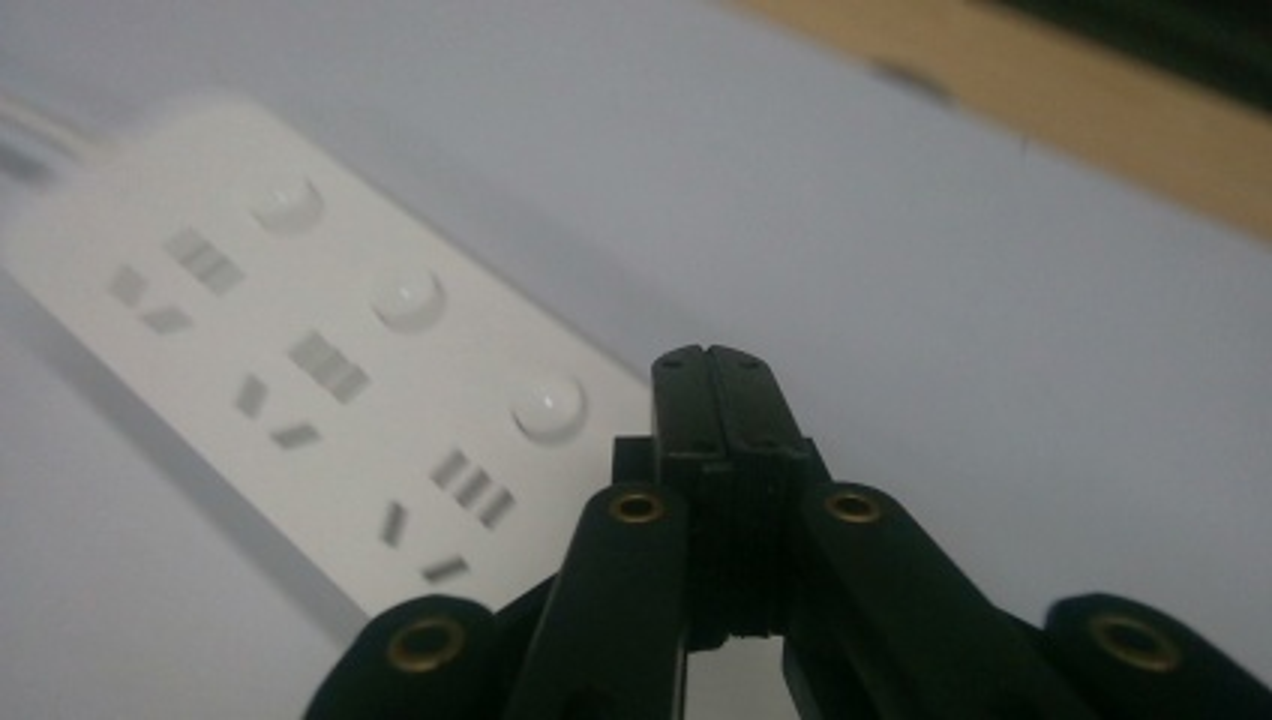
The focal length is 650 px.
what depth is the round button near (550, 406) at
[cm]
Answer: 13 cm.
